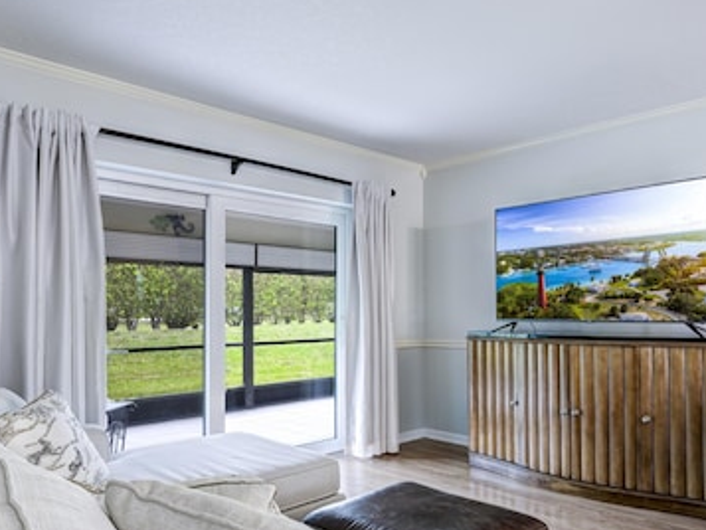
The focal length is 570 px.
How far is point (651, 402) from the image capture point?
300 cm

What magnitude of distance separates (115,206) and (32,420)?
2040mm

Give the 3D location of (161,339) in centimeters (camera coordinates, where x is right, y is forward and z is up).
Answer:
(-115, 348, -46)

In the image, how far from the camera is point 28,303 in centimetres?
277

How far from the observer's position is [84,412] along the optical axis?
9.60 feet

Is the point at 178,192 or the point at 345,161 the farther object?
the point at 345,161

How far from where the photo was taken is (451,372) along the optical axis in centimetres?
467

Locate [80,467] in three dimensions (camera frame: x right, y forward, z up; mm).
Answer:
(-736, 1544, -554)

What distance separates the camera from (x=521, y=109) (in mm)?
3597

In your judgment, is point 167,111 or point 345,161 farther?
point 345,161

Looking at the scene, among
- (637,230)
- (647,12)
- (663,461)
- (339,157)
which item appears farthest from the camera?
(339,157)

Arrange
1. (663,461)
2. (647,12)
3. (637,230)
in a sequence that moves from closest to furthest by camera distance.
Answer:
(647,12)
(663,461)
(637,230)

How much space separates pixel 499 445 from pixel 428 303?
1.54 metres

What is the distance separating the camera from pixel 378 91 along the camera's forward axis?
335 centimetres

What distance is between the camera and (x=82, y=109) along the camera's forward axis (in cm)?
318

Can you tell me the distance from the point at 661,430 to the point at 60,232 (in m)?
3.31

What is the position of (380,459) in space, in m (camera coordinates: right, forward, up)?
(0.21, 4.14, -1.47)

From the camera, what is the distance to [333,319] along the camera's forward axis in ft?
14.6

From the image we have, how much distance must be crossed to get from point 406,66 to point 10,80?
76.4 inches

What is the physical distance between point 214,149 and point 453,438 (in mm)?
2885

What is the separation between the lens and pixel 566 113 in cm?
365

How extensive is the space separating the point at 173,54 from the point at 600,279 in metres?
2.79
